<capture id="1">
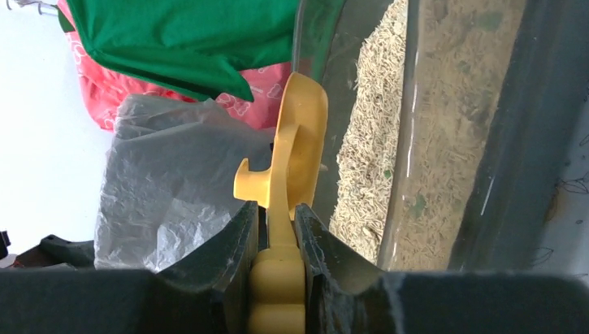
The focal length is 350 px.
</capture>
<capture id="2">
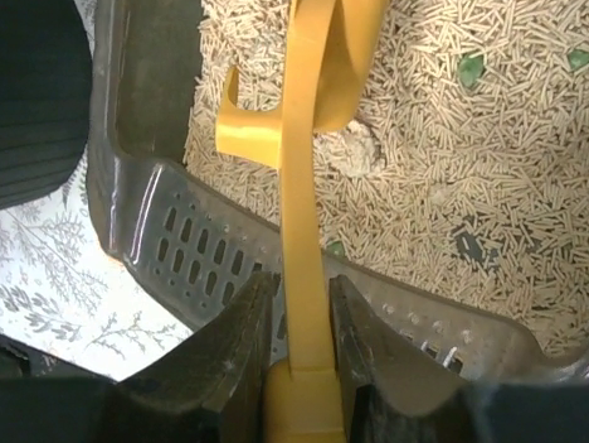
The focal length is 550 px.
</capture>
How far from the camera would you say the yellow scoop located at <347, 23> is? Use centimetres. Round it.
16 centimeters
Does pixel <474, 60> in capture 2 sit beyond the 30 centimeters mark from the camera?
no
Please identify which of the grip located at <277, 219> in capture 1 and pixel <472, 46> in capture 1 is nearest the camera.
the grip located at <277, 219> in capture 1
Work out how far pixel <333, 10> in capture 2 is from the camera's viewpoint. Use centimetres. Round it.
15 centimeters
